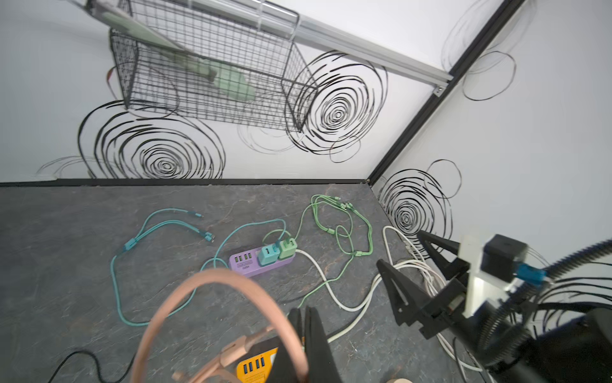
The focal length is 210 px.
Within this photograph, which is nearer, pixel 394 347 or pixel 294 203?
pixel 394 347

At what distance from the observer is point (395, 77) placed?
1.985 feet

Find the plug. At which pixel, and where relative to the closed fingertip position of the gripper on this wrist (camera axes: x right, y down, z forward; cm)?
(243,346), offset (-4.5, 5.8, 6.9)

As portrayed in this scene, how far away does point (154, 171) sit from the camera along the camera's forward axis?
586 mm

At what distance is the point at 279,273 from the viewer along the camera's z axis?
53.3 cm

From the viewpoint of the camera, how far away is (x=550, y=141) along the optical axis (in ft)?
1.589

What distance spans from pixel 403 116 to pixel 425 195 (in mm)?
268

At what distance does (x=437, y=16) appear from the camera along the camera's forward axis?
508 mm

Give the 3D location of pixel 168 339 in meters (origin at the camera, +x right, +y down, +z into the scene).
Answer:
(-0.246, 0.246, 0.387)

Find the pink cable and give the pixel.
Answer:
(212, 278)

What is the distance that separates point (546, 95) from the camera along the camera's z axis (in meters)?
0.489

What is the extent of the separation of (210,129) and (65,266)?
383mm

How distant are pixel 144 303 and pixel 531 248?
86.6 cm

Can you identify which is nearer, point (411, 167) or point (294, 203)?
point (294, 203)

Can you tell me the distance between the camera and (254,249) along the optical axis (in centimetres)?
51.6

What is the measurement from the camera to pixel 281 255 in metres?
0.502

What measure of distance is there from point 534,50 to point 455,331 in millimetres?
647

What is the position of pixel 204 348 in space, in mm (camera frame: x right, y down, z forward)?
(-185, 269, 398)

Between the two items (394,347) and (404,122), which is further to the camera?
(404,122)
